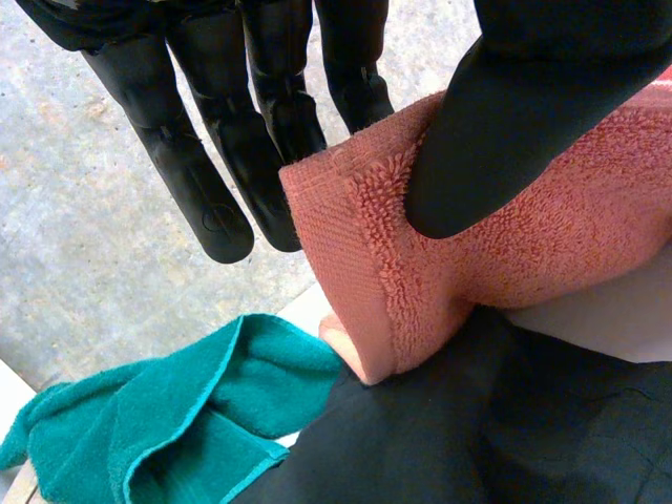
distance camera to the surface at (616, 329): 25 centimeters.
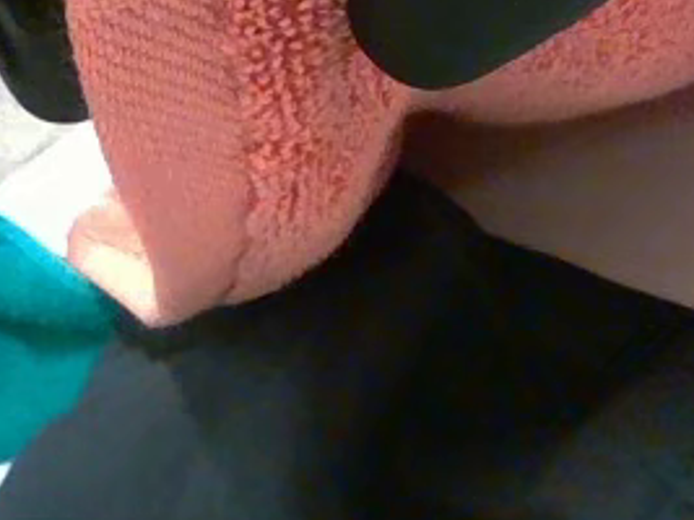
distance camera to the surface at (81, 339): 41 centimeters.
